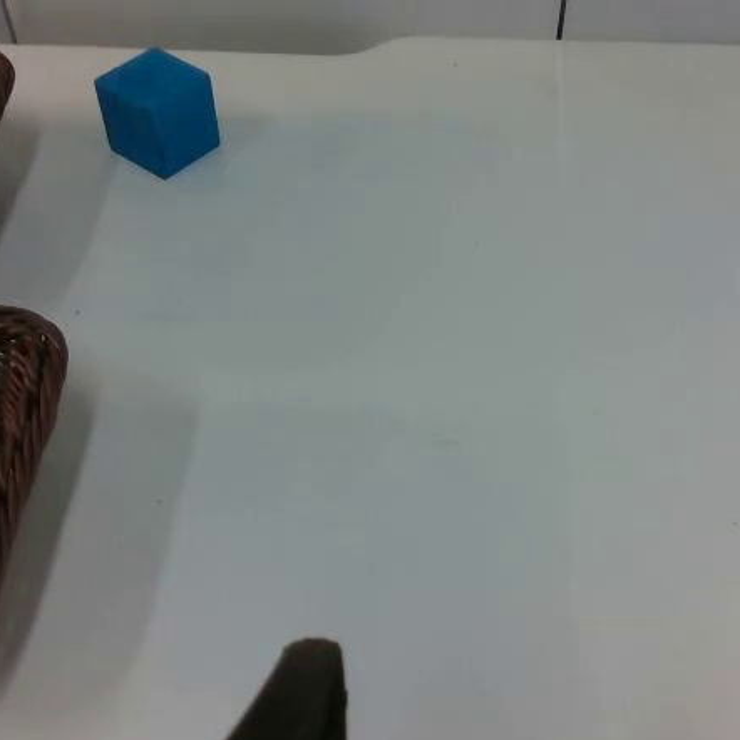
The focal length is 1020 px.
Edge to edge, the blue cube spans 2.9 inches.
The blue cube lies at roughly 23.3 inches from the camera.
